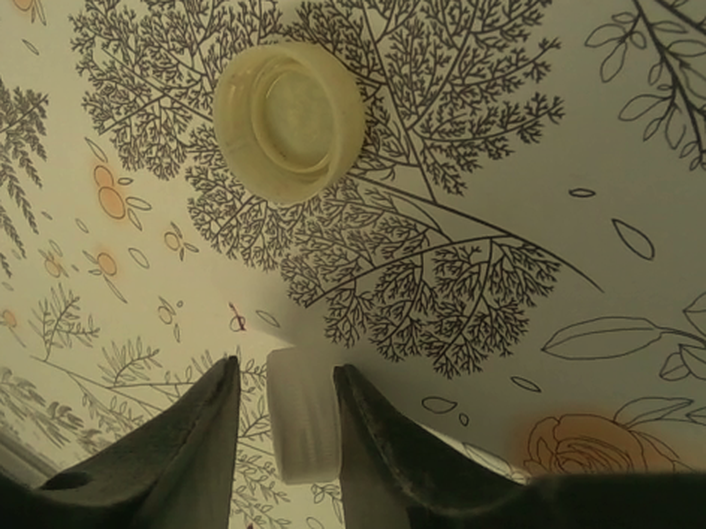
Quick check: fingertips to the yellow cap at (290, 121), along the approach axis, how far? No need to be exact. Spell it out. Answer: Twenty-seven millimetres.
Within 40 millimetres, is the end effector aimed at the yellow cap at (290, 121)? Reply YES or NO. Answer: NO.
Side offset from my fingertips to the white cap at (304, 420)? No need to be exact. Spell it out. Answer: Right four millimetres.
